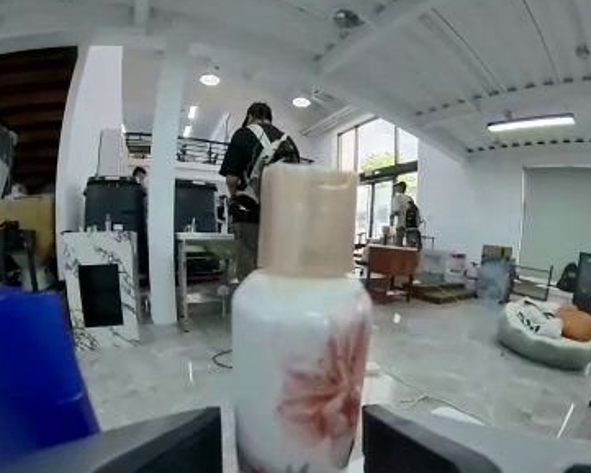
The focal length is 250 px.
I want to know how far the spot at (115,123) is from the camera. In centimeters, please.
Somewhere near 329.3 cm.
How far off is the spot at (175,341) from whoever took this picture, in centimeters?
Depth: 159.3 cm.
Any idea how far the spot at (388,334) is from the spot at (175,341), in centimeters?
Roughly 175.1 cm in a straight line.
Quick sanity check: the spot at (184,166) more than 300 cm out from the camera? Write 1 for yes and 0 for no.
1
